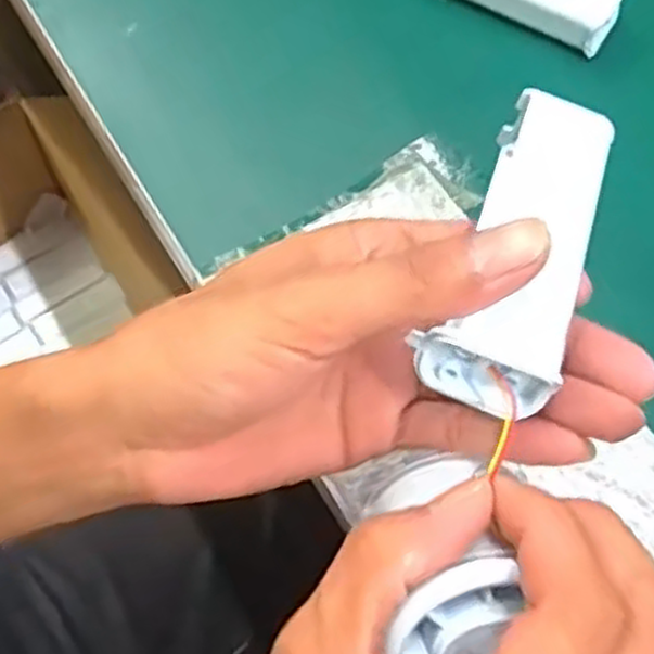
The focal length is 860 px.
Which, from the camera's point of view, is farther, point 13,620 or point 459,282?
point 13,620

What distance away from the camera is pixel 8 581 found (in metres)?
0.540

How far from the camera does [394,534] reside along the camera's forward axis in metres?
0.215

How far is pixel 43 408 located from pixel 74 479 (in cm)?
2.5

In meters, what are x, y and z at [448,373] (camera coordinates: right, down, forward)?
(0.034, 0.013, 0.242)

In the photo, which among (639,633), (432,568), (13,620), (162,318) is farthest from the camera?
(13,620)

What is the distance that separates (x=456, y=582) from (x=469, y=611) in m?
0.011

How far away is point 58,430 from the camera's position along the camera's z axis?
25.3 cm

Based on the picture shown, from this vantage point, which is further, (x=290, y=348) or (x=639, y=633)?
(x=290, y=348)

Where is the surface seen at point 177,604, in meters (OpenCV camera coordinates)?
(-0.097, 0.180, 0.546)

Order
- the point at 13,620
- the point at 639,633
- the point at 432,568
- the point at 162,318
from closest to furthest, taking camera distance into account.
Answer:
the point at 639,633 < the point at 432,568 < the point at 162,318 < the point at 13,620

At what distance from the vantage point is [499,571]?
0.713ft

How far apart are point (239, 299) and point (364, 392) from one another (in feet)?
0.181

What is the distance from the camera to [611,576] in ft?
0.653

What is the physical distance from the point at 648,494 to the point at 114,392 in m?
0.214

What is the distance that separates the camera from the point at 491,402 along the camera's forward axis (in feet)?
0.809

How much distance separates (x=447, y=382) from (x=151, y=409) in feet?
0.274

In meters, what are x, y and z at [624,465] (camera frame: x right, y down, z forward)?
(0.117, 0.055, 0.342)

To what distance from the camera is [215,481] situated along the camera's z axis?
10.29 inches

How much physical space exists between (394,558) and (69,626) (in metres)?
0.390

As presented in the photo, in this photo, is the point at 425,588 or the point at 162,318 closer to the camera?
the point at 425,588

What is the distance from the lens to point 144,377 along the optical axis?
0.786ft

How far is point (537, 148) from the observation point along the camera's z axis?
10.47 inches
